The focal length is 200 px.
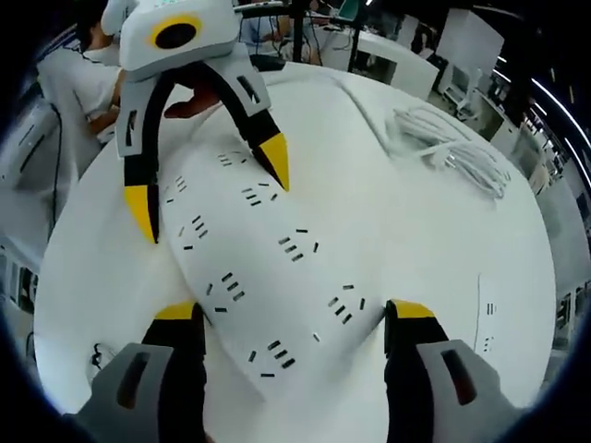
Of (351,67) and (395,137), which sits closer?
(395,137)

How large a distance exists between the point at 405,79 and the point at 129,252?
6.950 feet

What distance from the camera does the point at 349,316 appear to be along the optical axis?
99mm

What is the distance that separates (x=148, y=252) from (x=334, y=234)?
0.160 meters

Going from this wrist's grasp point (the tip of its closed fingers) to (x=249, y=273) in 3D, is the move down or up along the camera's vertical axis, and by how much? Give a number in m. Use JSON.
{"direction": "up", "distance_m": 0.026}

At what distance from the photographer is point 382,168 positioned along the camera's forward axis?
195 mm

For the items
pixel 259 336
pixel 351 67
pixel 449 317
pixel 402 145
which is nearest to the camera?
pixel 259 336

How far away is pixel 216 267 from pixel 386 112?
33.6 centimetres

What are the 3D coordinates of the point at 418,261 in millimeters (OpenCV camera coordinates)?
(108, 35, 144)

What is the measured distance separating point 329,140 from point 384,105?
0.185 metres

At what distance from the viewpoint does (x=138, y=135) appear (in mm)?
93

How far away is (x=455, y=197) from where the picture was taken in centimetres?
18.8

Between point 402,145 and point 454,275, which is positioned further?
point 402,145

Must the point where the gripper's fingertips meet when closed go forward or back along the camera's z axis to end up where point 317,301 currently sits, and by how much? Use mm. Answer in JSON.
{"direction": "back", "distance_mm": 27}

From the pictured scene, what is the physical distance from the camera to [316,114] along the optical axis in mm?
238

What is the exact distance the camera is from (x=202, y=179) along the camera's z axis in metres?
0.135

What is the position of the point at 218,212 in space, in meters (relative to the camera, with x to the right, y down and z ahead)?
(-0.051, -0.006, 0.122)

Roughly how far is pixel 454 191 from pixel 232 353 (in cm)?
29.1

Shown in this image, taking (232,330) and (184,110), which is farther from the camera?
(184,110)

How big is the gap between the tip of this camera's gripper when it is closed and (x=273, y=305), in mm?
39

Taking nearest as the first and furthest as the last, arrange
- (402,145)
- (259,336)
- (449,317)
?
(259,336) → (449,317) → (402,145)

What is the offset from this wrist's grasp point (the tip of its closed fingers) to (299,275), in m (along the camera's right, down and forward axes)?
(-0.009, -0.025, -0.021)

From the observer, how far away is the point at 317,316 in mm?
96

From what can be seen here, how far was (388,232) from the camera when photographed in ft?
0.514

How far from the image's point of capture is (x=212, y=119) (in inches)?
8.76

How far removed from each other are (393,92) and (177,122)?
1.442 feet

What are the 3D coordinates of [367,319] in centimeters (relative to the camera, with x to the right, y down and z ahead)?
(4.2, 5.8, 9.9)
